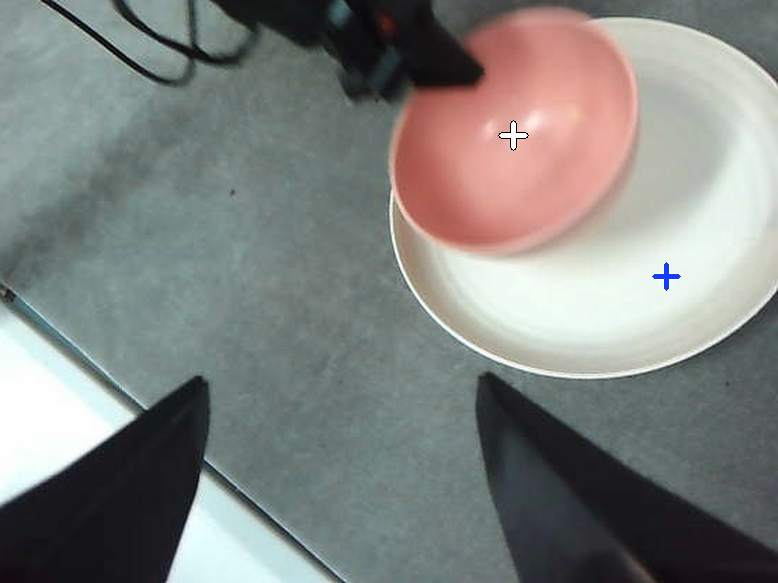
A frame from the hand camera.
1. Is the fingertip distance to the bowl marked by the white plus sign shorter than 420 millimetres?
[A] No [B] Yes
B
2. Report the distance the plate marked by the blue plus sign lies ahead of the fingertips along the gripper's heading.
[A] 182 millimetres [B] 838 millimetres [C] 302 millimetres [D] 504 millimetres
A
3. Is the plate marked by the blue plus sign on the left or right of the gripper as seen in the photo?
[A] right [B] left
A
